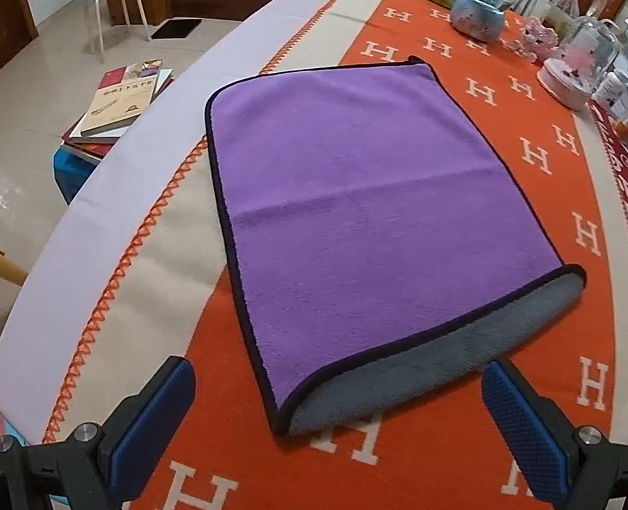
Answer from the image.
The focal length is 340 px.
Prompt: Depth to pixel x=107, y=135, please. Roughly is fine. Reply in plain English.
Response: 21 in or so.

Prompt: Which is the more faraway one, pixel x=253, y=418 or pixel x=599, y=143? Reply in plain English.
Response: I'd go with pixel x=599, y=143.

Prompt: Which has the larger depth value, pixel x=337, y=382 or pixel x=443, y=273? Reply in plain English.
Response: Pixel x=443, y=273 lies farther out.

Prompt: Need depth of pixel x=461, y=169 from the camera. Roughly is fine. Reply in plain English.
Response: That's 12 in.

